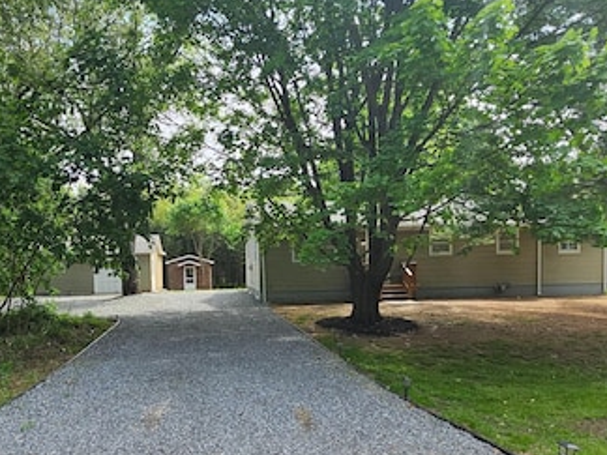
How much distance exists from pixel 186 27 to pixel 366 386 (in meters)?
7.12

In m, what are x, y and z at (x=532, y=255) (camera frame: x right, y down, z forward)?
(7.60, 1.13, 17.44)

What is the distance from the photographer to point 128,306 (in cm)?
1583

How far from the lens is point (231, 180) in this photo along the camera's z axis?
10.6 meters

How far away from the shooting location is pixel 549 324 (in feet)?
36.1

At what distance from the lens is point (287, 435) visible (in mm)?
4117

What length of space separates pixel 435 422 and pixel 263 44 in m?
6.91

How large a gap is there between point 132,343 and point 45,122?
4255mm

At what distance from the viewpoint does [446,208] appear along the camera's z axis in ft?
30.3

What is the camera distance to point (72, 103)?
9433mm

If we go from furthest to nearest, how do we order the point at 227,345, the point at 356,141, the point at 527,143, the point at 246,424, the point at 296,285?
the point at 296,285, the point at 356,141, the point at 227,345, the point at 527,143, the point at 246,424

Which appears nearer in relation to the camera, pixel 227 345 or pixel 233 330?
pixel 227 345

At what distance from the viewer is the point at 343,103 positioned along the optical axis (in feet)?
28.5

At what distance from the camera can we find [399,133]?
8.30 m

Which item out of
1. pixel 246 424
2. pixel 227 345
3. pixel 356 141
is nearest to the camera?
pixel 246 424

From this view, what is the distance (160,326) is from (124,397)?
19.0ft

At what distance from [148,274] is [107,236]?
57.5 ft

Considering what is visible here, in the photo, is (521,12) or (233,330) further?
(233,330)

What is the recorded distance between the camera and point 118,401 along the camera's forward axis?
4986mm

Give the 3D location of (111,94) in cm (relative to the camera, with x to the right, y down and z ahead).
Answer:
(-370, -245, 932)

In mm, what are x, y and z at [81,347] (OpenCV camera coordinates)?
(-4024, 2178, 8172)

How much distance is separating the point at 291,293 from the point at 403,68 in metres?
9.61

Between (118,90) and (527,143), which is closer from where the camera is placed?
(527,143)
